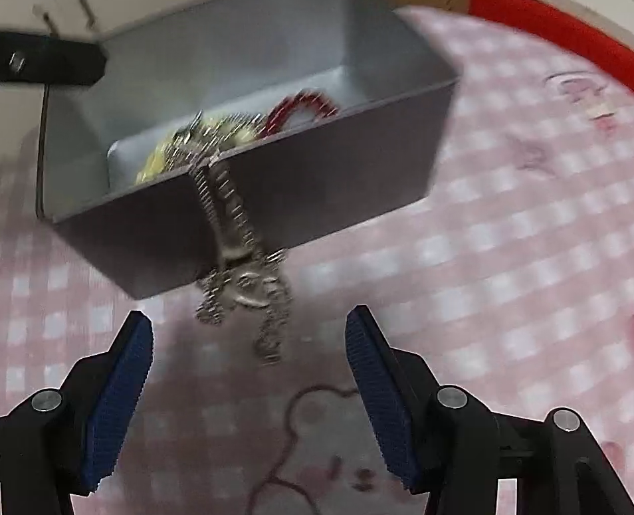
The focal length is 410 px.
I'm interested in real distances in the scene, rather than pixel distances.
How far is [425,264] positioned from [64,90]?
0.572 ft

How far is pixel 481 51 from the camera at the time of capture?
0.222 meters

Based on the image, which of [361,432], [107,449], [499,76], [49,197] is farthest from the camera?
[499,76]

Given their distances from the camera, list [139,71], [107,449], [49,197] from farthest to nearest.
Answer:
[139,71]
[49,197]
[107,449]

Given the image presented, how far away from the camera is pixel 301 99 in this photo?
0.197 meters

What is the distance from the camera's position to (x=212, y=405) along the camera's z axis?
0.475 ft

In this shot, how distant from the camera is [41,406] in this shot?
6.5 centimetres

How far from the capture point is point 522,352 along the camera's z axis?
14.9cm

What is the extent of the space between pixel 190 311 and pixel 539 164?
18.2 centimetres

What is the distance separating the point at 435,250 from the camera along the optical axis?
169mm

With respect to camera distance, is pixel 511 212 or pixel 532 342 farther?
pixel 511 212

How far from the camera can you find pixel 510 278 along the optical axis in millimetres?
162

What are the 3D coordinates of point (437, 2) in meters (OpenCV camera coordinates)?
(0.262, -0.489, 0.678)

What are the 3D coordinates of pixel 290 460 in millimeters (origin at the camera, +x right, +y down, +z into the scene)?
(-7, 74, 136)

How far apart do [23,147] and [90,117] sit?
0.082m

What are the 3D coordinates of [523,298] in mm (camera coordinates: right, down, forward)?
(88, 19, 158)

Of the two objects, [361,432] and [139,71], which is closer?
[361,432]

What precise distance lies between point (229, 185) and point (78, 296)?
101 mm

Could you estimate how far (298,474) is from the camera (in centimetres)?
13.4

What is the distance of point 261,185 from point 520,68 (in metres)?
0.197

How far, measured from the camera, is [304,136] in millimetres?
113

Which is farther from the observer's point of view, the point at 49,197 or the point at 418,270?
the point at 418,270

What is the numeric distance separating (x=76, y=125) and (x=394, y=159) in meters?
0.134
